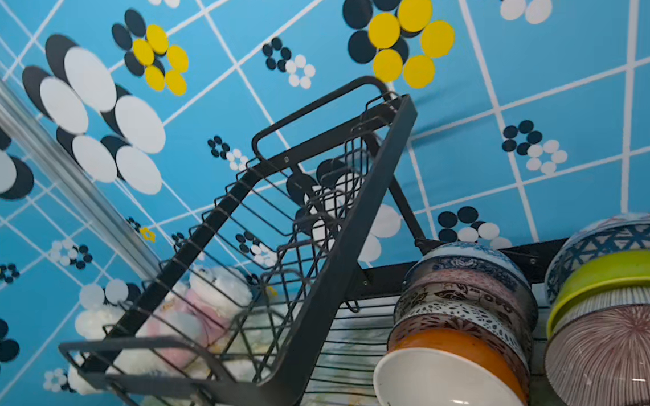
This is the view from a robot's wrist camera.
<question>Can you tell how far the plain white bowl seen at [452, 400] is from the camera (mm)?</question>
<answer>333 mm.</answer>
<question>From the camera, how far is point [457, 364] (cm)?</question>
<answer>27.4 cm.</answer>
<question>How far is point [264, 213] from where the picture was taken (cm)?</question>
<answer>61.8 cm.</answer>
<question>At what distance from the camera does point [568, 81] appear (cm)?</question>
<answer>40.2 cm.</answer>
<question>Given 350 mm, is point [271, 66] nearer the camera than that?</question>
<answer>No.</answer>
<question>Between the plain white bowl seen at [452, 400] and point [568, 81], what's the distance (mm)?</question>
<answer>300 mm.</answer>
